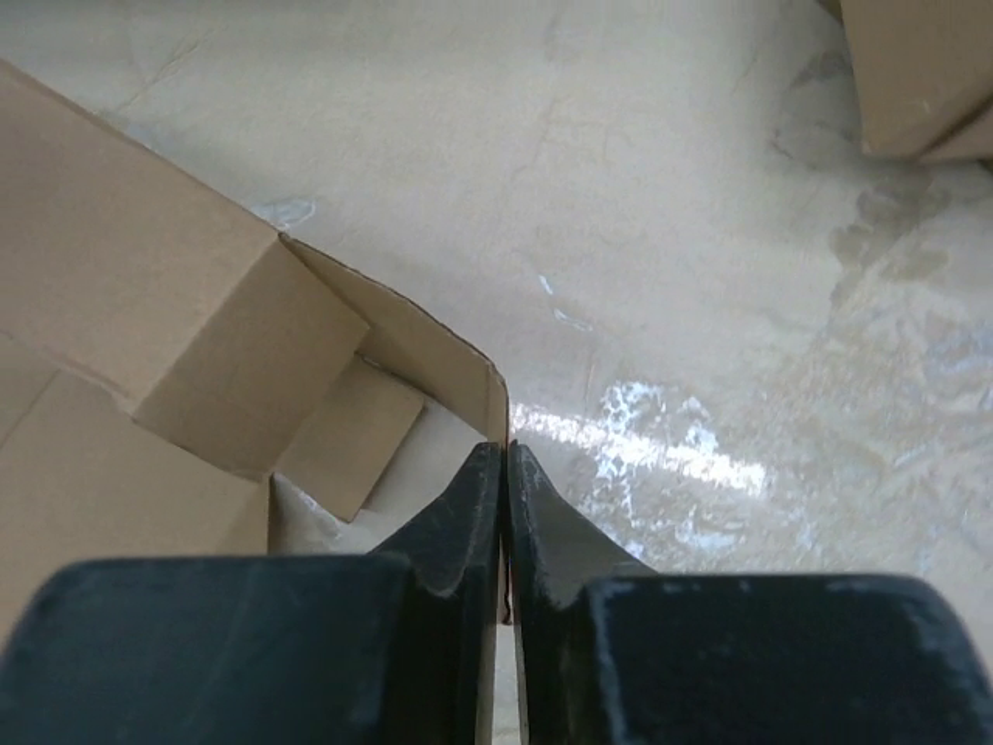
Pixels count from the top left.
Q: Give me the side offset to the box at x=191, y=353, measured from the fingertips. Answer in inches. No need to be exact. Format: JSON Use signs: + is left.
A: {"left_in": 3}
